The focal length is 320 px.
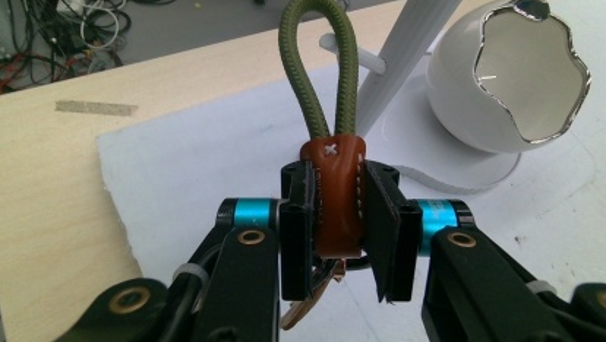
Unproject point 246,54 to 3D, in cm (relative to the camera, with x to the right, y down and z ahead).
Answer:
(-6.3, -12.9, 35.3)

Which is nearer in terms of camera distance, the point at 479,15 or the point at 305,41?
the point at 479,15

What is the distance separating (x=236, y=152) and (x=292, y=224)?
0.705ft

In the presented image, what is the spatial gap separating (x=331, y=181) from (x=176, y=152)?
0.712 feet

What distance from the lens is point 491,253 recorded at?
63 millimetres

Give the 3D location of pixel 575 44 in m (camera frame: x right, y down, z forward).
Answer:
(0.388, -0.180, 0.445)

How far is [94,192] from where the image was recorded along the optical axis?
0.857 ft

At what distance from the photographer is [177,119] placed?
0.927ft

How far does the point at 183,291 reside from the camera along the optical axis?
0.060 m

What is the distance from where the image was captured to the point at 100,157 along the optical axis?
25.6cm

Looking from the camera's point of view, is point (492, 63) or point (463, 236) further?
point (492, 63)

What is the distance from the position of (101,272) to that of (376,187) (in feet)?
0.793

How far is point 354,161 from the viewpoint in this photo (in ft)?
0.287

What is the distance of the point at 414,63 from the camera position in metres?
0.160

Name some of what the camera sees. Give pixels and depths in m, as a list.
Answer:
- white stand [404, 56]: 0.154 m
- key strap [334, 198]: 0.085 m

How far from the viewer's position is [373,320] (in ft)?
0.791

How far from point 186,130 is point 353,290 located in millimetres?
194

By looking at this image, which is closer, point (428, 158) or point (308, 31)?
point (428, 158)
